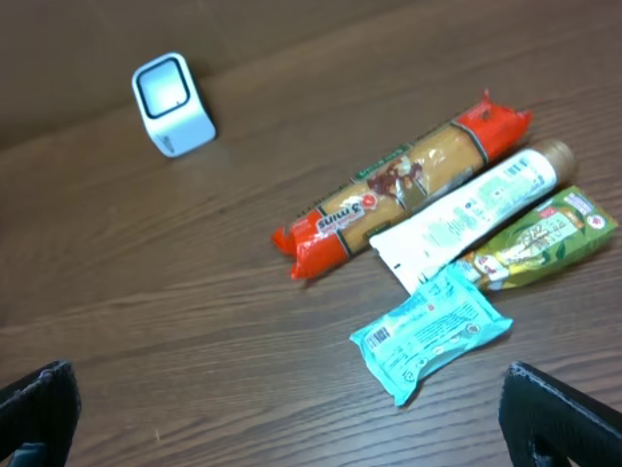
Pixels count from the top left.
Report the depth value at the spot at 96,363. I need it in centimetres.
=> 52.7 cm
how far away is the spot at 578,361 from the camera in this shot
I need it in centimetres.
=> 39.0 cm
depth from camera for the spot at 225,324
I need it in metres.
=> 0.503 m
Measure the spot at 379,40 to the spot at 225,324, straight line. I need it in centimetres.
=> 46.3 cm
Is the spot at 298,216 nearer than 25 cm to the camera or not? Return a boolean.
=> False
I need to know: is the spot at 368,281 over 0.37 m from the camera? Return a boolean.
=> True
